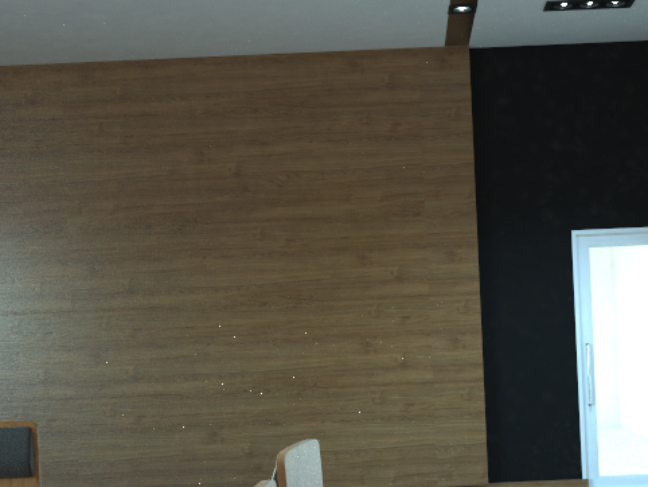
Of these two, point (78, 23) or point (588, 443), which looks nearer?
point (78, 23)

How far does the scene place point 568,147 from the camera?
9.86m

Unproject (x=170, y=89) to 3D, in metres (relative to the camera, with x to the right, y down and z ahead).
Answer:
(-1.26, -1.26, 10.02)

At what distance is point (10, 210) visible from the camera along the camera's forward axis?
395 inches

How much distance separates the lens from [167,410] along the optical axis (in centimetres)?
983

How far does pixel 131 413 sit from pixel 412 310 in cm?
246

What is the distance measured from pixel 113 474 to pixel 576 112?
4.85m

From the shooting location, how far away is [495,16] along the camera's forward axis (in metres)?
9.01

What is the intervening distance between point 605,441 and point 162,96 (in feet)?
15.2

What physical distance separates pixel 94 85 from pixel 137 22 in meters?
1.31

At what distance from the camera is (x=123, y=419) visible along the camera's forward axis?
388 inches

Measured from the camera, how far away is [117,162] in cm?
1001

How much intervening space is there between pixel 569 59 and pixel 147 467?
4.85m

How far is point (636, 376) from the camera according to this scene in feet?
31.8

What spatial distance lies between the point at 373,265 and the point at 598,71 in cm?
247

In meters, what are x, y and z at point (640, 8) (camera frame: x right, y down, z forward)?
(2.36, -1.75, 8.89)

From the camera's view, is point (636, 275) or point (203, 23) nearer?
point (203, 23)

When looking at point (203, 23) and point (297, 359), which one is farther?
point (297, 359)

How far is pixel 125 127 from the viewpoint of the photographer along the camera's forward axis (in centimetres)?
1003

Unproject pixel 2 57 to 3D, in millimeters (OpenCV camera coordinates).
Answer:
(-2553, -1471, 9841)

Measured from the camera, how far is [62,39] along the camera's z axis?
9.35 m
